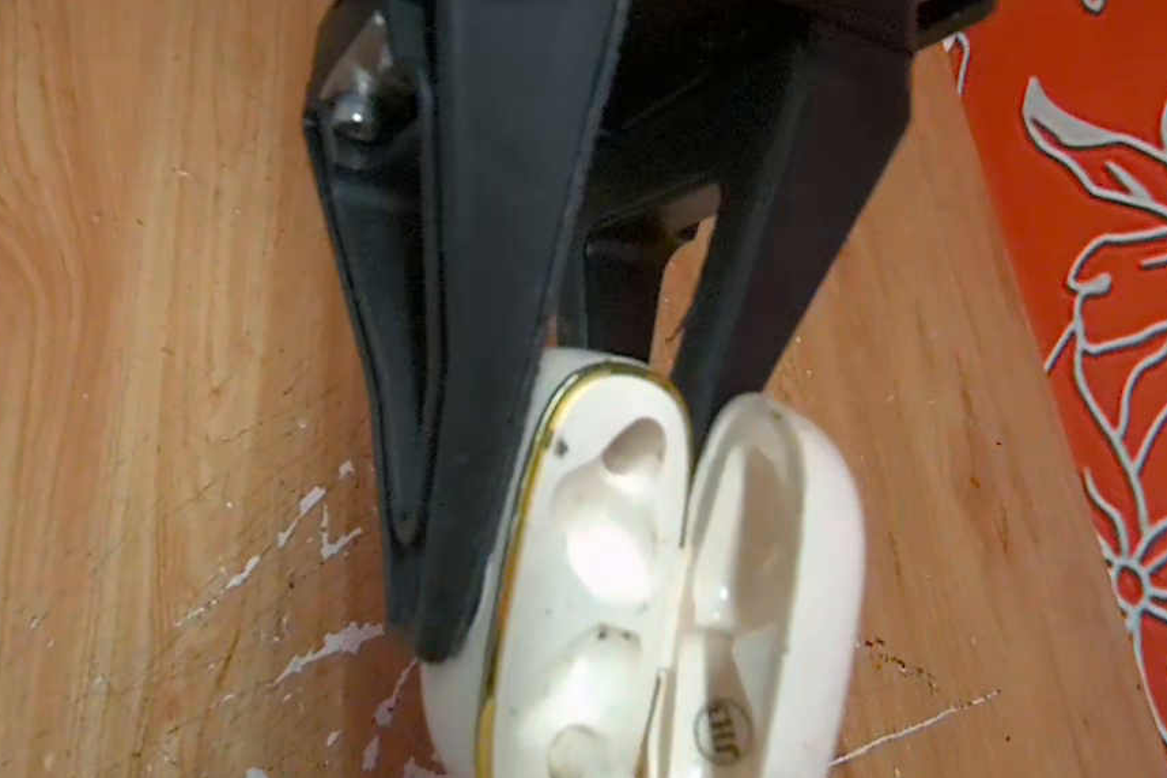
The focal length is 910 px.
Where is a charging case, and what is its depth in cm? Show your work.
Location: (649, 667)
Edge pixels: (483, 599), (835, 737)
Size in the image = √((835 − 483)² + (737 − 599)²) = 378 px
Real size ≈ 3.9 cm
Distance = focal length × real size ÷ size in the image = 910 × 3.9 ÷ 378 = 9.4 cm
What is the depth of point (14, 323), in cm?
26.1
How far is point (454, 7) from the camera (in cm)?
9.7
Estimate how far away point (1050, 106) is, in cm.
79.4
